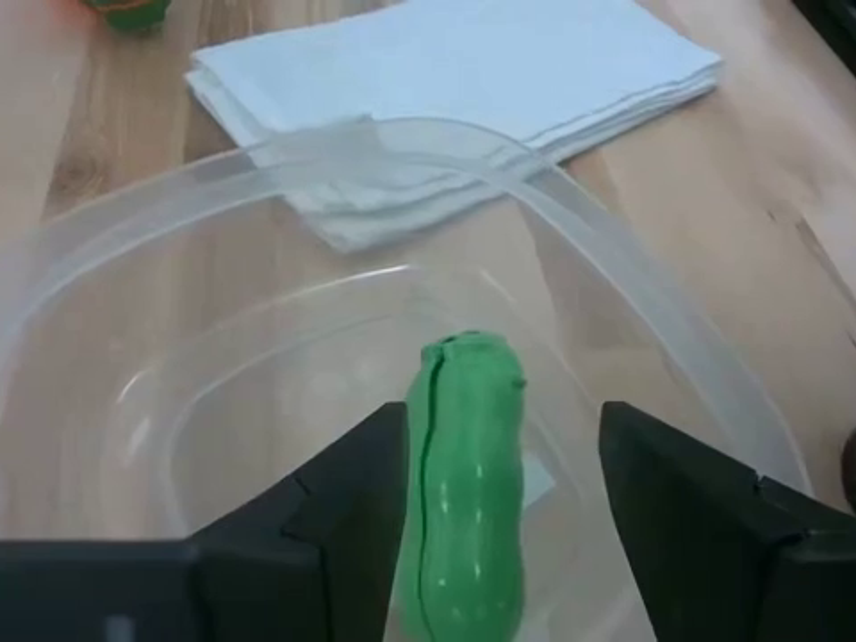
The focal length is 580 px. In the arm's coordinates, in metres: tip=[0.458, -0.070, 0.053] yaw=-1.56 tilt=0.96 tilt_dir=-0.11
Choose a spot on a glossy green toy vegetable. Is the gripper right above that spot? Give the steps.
Glossy green toy vegetable: at (459, 560)
Where the gripper would land: (477, 472)
Gap right in the picture ≈ -0.004 m
Gap up in the picture ≈ -0.019 m
Picture right, in the arm's axes = (cos(yaw), sin(yaw)) = (cos(-1.56), sin(-1.56)) = (0.011, -1.000)
Picture up, in the arm's axes = (-sin(yaw), cos(yaw)) = (1.000, 0.011)
Move = gap right × picture right + gap up × picture up = -0.004 × (0.011, -1.000) + (-0.019) × (1.000, 0.011) = (-0.019, 0.004) m
Goal = tip + move = (0.458, -0.070) + (-0.019, 0.004) = (0.439, -0.066) m
Length of the move = √((-0.019)² + 0.004²) = 0.019 m
Lined up (within 0.02 m)? 0.019 < 0.02, so yes
